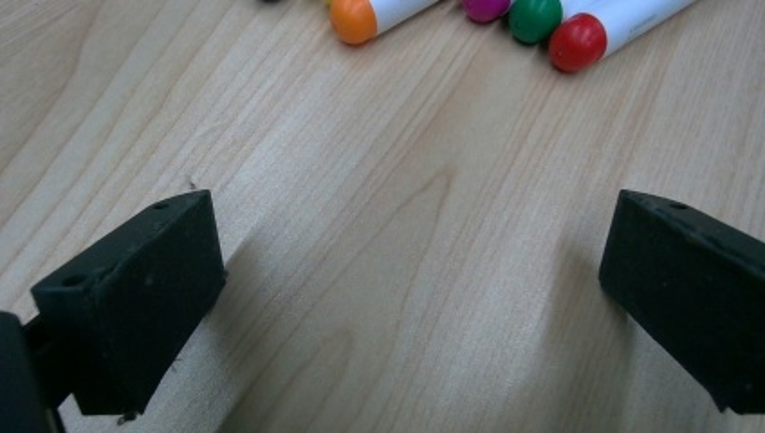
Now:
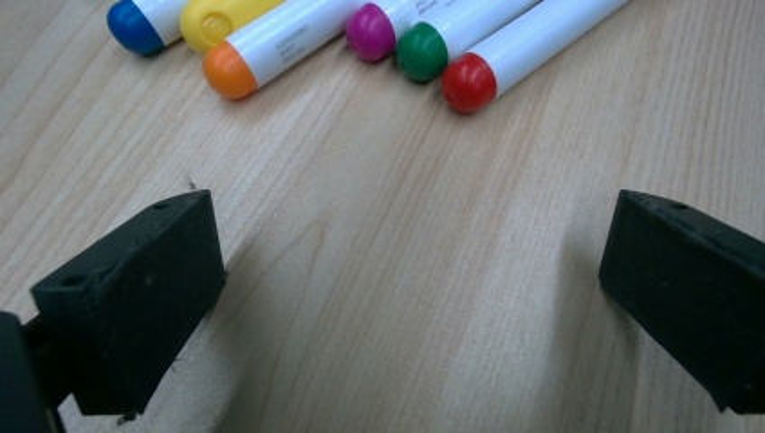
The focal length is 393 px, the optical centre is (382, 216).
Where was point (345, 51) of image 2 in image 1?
[455, 11]
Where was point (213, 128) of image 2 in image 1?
[331, 71]
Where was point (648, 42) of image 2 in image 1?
[754, 20]
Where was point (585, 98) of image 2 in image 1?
[686, 69]
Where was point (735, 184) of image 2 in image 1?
out of view
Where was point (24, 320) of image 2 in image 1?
on the gripper
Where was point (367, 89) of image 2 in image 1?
[474, 46]
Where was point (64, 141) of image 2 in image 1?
[195, 72]
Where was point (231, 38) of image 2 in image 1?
out of view
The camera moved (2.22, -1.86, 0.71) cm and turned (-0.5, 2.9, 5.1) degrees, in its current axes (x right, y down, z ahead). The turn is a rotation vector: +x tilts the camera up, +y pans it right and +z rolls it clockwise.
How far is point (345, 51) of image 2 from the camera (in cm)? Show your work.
In image 1: (455, 11)
Lens distortion: small
Corrected for the turn = (455, 11) rotated by (0.5, -2.9, -5.1) degrees = (416, 3)
Parallax in x = 416 - 345 = 71 px
Pixels from centre = 416 - 382 = 34 px
Depth = (focal length * move right - pixels from centre * move ahead) / parallax = (393 * 2.22 - 34 * 0.71) / 71 = (872.46 - 24.14) / 71 = 848.32 / 71 = 11.9 cm
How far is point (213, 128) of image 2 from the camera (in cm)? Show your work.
In image 1: (331, 71)
Lens distortion: small
Corrected for the turn = (331, 71) rotated by (0.5, -2.9, -5.1) degrees = (297, 72)
Parallax in x = 297 - 213 = 84 px
Pixels from centre = 297 - 382 = -85 px
Depth = (focal length * move right - pixels from centre * move ahead) / parallax = (393 * 2.22 - (-85) * 0.71) / 84 = (872.46 - (-60.35)) / 84 = 932.81 / 84 = 11.1 cm
